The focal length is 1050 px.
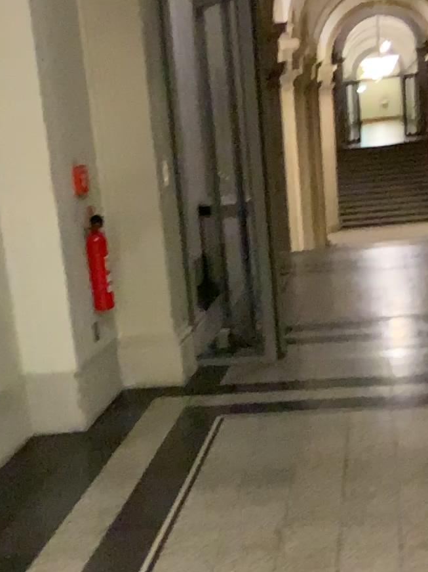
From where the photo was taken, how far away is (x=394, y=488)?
3.93 metres

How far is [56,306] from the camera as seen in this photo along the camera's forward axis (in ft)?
16.3

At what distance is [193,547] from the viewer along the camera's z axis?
3538 mm

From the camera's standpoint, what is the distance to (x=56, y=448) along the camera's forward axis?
488 cm

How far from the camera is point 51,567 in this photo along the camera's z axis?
345cm

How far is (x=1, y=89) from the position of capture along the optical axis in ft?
15.9
